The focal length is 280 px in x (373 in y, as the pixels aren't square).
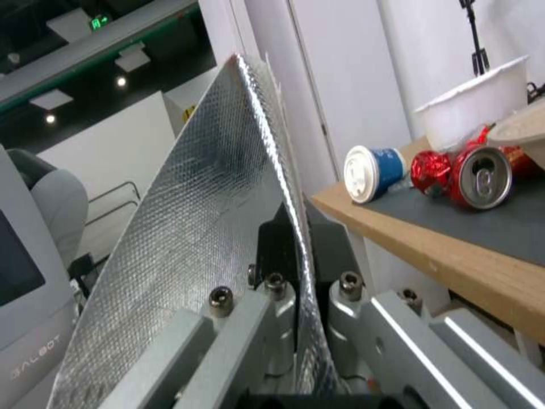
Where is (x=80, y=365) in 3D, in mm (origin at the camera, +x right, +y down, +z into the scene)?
(-100, 62, 144)

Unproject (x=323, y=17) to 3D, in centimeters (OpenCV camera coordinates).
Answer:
(23.3, -64.1, 123.6)

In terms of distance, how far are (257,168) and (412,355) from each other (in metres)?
0.112

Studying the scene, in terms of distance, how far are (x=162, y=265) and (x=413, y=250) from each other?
0.267m

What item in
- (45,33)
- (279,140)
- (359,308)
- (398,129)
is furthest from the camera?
(45,33)

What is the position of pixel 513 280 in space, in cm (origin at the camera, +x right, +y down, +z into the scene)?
(17.0, 3.8, 19.3)

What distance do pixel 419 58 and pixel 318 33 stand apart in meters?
0.438

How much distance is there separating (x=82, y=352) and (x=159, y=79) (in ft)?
18.806

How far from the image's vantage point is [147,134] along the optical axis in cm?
311.4

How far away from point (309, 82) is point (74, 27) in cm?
383.7

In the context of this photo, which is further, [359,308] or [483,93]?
[483,93]

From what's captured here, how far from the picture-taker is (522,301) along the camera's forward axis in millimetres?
175

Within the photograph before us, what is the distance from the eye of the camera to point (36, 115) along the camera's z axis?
4851mm

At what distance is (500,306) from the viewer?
19.3 cm

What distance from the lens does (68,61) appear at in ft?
11.859

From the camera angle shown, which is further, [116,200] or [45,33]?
[45,33]

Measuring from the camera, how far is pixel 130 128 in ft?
10.187

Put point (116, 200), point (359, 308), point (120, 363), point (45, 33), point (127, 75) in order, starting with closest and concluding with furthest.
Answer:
point (359, 308) → point (120, 363) → point (116, 200) → point (45, 33) → point (127, 75)

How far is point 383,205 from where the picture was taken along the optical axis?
48.7 centimetres

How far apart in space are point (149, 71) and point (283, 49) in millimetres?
4681

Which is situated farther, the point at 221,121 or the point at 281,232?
the point at 221,121

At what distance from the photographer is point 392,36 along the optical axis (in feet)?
4.197

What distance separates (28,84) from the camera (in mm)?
3590
